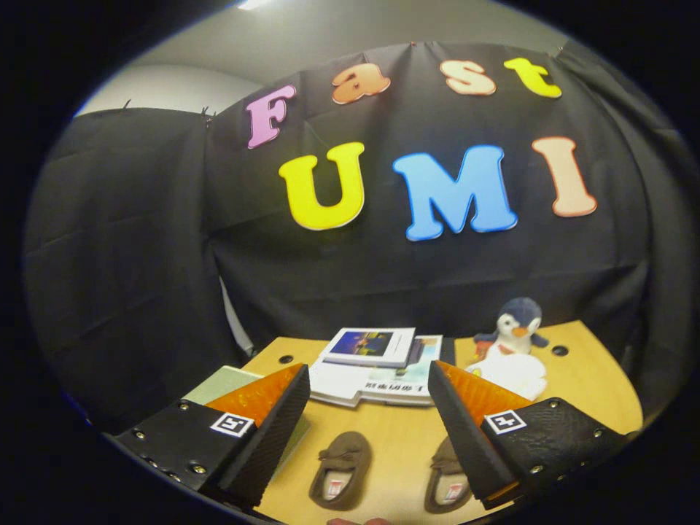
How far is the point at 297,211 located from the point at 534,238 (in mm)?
787

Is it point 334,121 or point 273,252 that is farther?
point 273,252

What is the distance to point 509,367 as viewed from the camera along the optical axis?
13.08 inches

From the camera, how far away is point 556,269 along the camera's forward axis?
52.2cm

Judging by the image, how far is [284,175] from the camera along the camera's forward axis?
0.823 metres

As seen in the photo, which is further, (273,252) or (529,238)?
(273,252)

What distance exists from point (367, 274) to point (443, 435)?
58.5 centimetres

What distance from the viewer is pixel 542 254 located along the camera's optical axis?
53.9cm

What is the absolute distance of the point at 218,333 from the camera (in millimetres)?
984

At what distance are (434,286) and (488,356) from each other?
1.096ft

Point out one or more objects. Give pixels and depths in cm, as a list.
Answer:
- wooden table (401, 437): 34.1 cm
- plush penguin (514, 339): 38.7 cm

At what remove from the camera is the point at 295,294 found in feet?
2.989

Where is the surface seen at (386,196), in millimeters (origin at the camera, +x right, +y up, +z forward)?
(109, 232, 699)

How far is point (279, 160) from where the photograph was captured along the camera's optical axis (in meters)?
0.825

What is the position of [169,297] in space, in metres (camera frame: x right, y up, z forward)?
(-0.771, -0.154, 0.793)

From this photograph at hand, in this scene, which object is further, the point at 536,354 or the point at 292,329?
the point at 292,329

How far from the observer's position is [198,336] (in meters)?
0.881

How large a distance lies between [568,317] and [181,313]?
4.879ft
